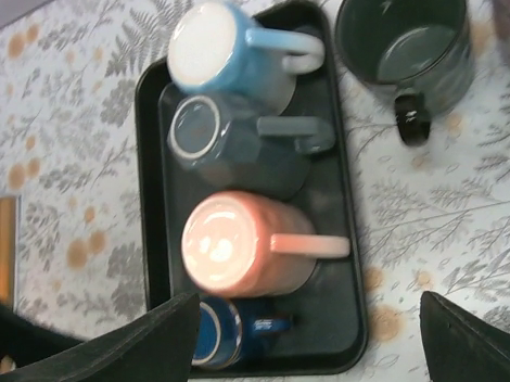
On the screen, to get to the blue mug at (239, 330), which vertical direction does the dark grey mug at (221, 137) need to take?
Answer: down
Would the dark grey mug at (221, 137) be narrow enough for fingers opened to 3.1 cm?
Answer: no
